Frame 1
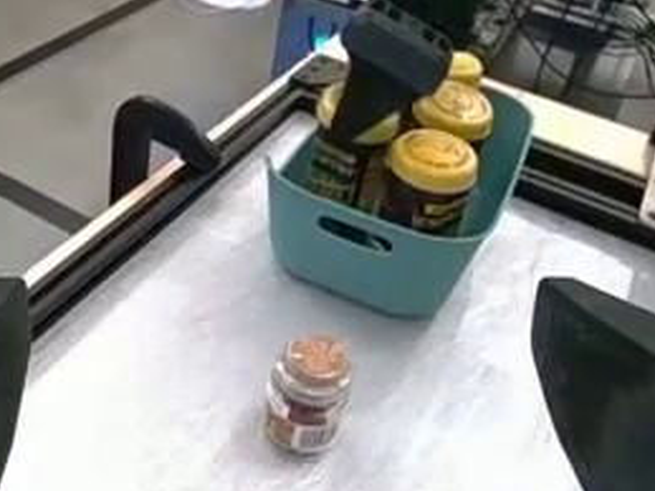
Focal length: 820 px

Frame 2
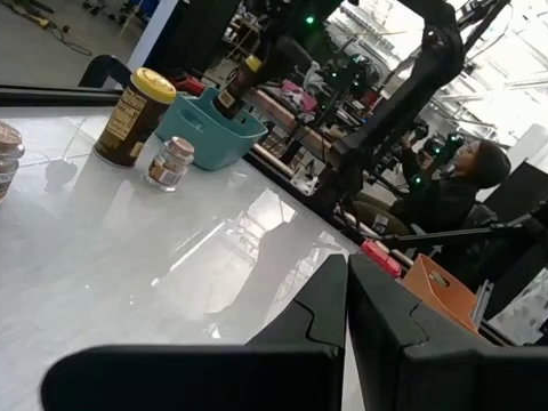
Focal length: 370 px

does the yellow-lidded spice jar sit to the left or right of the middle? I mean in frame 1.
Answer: Right.
